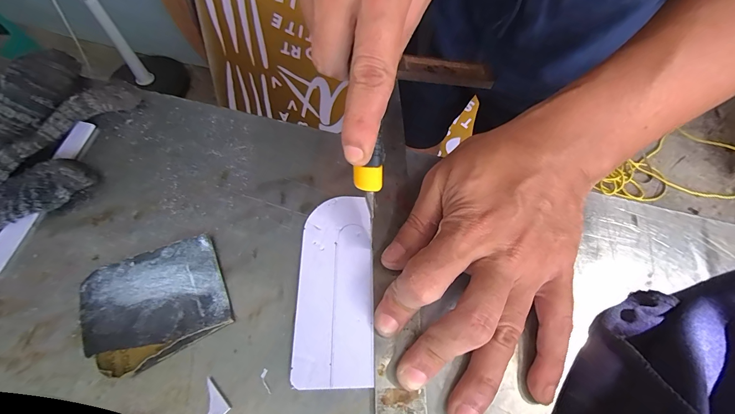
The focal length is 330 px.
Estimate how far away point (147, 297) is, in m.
0.18
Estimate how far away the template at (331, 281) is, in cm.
19.3
